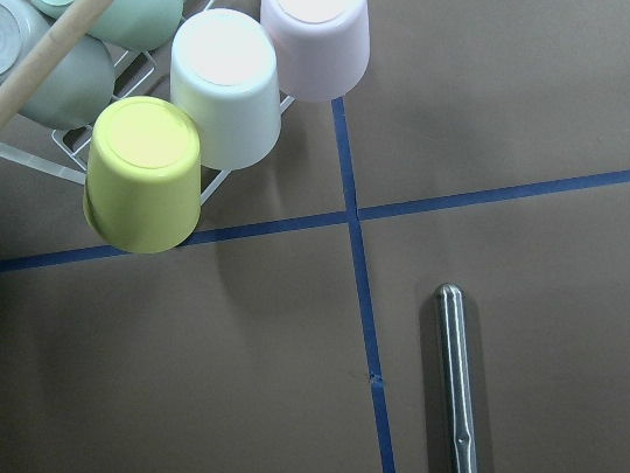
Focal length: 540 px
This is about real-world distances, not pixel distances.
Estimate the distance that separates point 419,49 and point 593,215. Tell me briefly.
Roughly 19.5 centimetres in a straight line.
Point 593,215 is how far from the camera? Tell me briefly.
Around 42.7 centimetres.
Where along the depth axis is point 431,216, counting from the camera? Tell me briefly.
The depth is 43.7 centimetres.
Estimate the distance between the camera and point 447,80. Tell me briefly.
Around 44.6 centimetres.
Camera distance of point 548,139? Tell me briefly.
Roughly 43.5 centimetres.
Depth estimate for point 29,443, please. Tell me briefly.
About 44.7 centimetres from the camera.
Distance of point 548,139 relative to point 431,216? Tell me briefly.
~11.4 centimetres
